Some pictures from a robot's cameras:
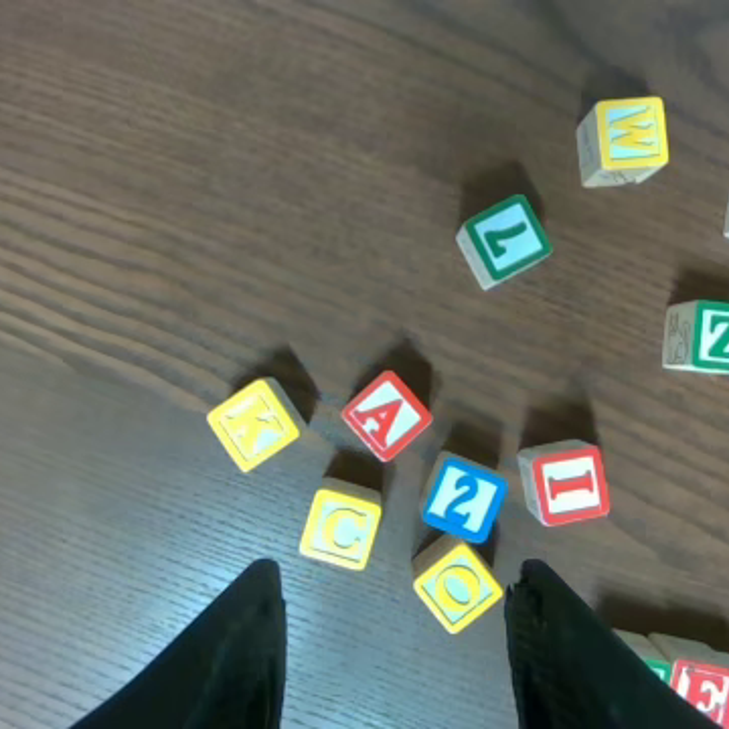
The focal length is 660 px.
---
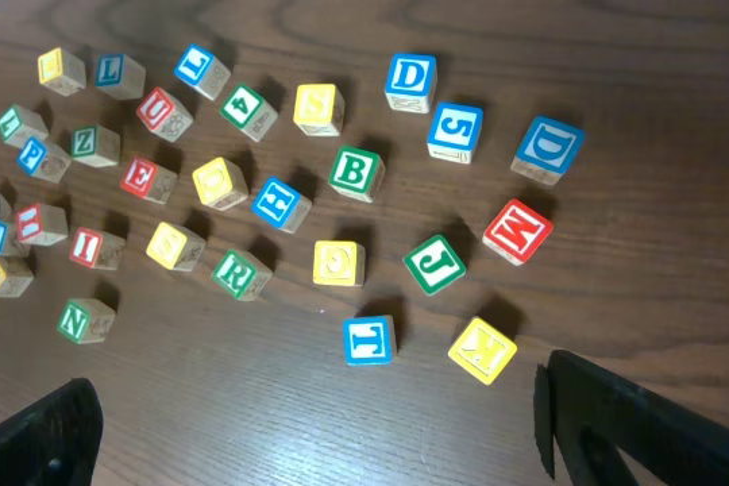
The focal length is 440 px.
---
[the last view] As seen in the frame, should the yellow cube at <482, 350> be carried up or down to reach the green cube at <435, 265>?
Up.
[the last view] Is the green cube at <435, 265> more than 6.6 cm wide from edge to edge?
No.
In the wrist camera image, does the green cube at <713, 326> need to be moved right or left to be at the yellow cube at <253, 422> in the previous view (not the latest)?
Left.
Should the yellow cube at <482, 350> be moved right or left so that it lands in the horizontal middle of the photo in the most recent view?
Left.
